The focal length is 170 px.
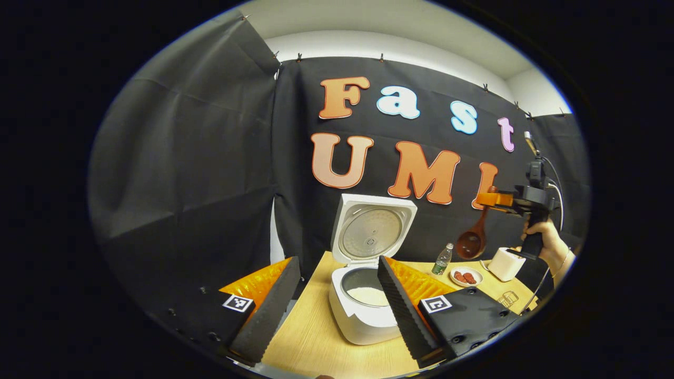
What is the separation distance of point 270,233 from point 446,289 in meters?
1.056

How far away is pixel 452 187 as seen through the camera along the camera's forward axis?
0.730 m

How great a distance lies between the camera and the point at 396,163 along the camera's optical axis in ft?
2.523

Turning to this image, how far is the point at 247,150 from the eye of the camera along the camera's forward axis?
26.35 inches

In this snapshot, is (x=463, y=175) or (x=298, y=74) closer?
(x=463, y=175)

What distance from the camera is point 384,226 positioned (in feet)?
1.498

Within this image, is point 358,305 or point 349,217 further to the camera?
point 349,217

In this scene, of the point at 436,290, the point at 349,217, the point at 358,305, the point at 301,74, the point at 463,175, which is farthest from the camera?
the point at 301,74

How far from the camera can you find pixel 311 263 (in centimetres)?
107.3

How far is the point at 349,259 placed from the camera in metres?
0.470

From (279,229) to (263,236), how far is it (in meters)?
0.130

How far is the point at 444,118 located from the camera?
68.6cm

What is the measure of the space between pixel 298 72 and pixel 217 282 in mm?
1372

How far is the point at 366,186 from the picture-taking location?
2.703 ft

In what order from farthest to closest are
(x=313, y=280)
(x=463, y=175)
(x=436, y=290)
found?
(x=463, y=175)
(x=313, y=280)
(x=436, y=290)

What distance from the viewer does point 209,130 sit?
42.3cm

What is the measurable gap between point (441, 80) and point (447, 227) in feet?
3.229

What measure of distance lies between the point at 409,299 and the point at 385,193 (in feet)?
2.494

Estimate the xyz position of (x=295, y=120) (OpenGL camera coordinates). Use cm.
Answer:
(-24.3, 46.9, -87.2)

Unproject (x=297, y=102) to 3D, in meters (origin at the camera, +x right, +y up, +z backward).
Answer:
(-0.240, 0.609, -0.859)

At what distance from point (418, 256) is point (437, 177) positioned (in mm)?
507

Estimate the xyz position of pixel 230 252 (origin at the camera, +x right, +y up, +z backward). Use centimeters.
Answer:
(-46.0, -30.1, -57.8)
